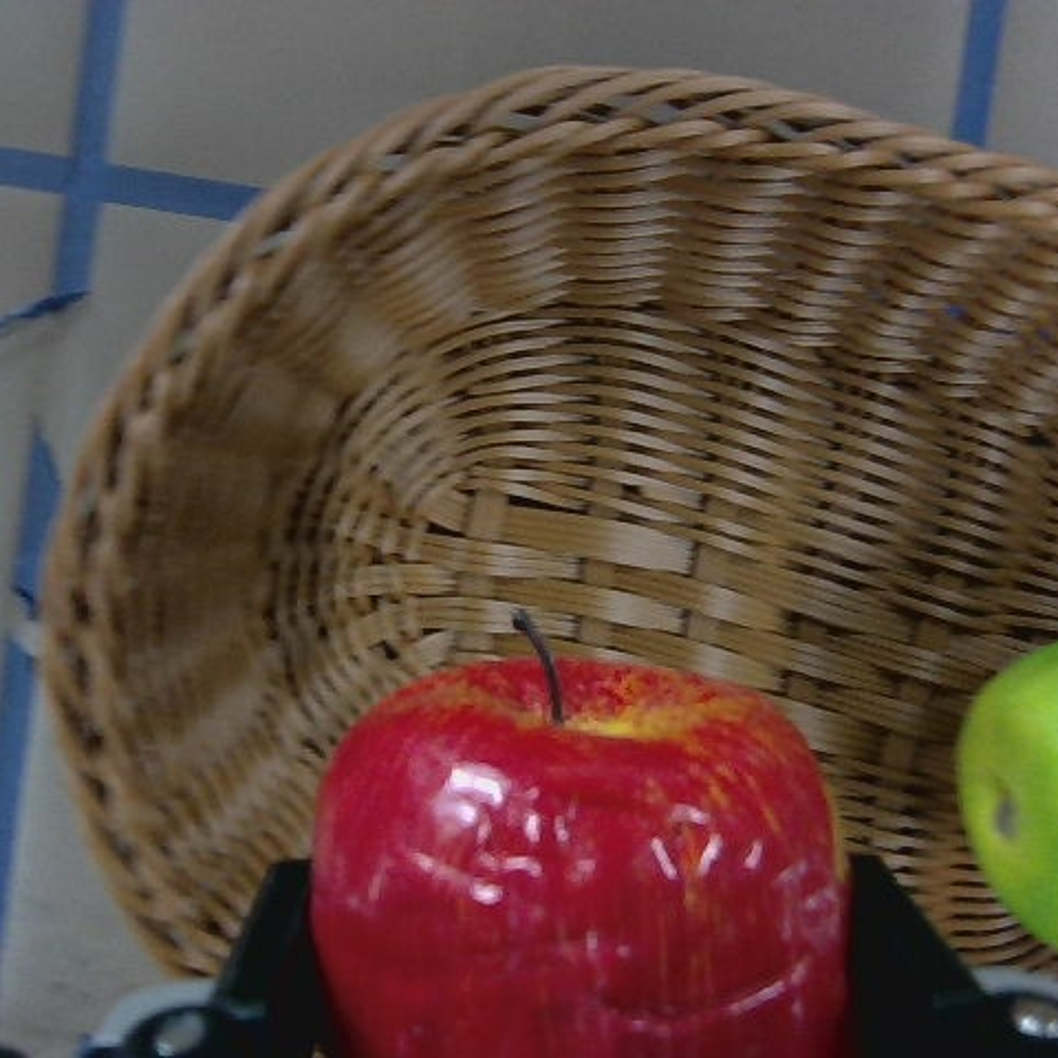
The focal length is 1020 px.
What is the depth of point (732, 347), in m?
0.278
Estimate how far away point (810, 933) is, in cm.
12.1
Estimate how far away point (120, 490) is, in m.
0.216
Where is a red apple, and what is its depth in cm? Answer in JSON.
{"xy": [611, 882], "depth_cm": 11.4}
